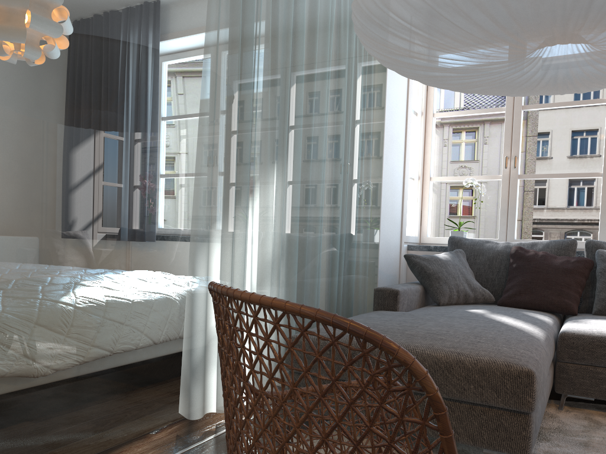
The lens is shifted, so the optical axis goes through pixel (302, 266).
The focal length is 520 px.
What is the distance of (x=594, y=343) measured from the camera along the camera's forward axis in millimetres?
2490

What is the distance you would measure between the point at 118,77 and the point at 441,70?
45.1 inches

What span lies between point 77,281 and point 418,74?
4.84ft

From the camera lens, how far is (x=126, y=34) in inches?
63.3

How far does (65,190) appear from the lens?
1.45 meters

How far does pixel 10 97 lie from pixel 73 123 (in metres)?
0.18

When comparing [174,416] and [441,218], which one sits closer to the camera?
[174,416]

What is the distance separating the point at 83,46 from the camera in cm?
148

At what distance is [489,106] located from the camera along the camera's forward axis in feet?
190

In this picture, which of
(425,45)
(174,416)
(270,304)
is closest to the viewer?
(270,304)

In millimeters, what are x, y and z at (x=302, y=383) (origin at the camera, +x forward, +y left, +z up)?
(2156, 4, -483)

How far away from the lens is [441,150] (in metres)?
61.3

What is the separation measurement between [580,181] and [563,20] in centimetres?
5920

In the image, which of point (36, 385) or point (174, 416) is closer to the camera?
point (36, 385)

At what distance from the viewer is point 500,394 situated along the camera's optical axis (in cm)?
176

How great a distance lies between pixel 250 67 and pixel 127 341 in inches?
48.6

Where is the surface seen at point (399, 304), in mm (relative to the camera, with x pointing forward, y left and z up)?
(2938, -543, -216)

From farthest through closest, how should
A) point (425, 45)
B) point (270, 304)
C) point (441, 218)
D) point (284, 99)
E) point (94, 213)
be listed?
point (441, 218) → point (284, 99) → point (425, 45) → point (94, 213) → point (270, 304)

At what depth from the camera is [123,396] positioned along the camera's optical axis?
1678 millimetres

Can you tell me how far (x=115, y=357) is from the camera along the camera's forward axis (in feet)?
5.38

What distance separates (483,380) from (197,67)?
1.50 meters

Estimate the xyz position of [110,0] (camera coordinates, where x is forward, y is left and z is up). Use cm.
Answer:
(155, 57, 79)

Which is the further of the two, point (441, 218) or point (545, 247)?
point (441, 218)
